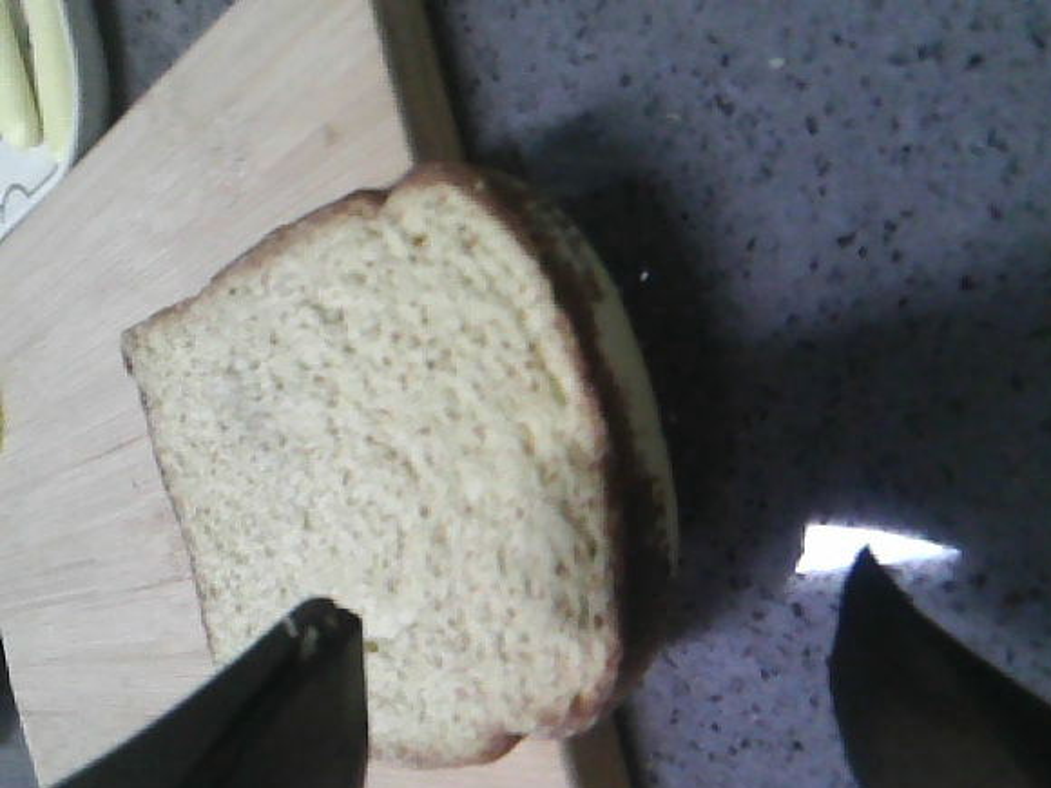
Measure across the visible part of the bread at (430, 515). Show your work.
Physical span ≈ 11.0 cm
Endpoints: (336, 202), (502, 755)
Span in the image = √((502 − 336)² + (755 − 202)²) = 577 px
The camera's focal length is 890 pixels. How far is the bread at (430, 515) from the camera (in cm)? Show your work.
Depth = focal length × physical span / span in the image = 890 × 11.0 / 577 = 17.0 cm
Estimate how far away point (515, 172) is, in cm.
18.9
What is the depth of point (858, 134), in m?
0.14
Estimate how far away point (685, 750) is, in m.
0.18
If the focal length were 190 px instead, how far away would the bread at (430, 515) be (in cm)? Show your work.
Depth = focal length × physical span / span in the image = 190 × 11.0 / 577 = 3.6 cm
